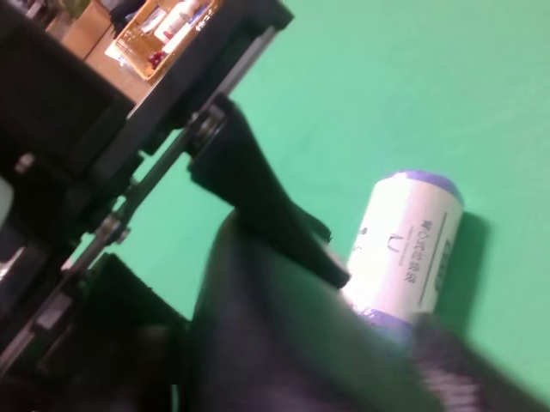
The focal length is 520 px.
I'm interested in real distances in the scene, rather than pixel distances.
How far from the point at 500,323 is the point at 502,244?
0.06m

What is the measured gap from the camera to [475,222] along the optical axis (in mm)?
378

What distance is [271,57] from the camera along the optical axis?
26.62 inches

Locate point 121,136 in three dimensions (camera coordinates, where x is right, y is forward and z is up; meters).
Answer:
(-0.041, 0.141, 0.020)

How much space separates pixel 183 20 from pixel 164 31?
0.09 metres

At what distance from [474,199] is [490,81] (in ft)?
0.38

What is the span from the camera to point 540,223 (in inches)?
13.73

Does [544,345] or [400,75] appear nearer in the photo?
[544,345]

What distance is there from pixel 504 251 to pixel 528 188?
0.05m

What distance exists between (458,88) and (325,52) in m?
0.20

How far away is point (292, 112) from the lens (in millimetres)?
585

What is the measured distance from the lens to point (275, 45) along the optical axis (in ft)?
2.25

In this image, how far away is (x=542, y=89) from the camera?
1.322ft

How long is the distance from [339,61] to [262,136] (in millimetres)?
120

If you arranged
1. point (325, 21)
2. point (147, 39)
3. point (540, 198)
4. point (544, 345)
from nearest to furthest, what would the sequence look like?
1. point (544, 345)
2. point (540, 198)
3. point (325, 21)
4. point (147, 39)

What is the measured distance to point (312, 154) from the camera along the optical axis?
20.71 inches

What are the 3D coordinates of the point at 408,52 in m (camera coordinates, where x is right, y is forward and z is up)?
(0.135, 0.518, 0.156)

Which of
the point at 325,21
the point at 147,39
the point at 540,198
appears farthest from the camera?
the point at 147,39

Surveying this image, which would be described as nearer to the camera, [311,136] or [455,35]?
[455,35]

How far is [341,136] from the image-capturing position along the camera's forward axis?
513 mm

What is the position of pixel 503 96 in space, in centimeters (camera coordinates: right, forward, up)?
(18.6, 42.2, 9.1)

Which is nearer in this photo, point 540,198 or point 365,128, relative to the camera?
point 540,198

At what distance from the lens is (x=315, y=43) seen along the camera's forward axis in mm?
631
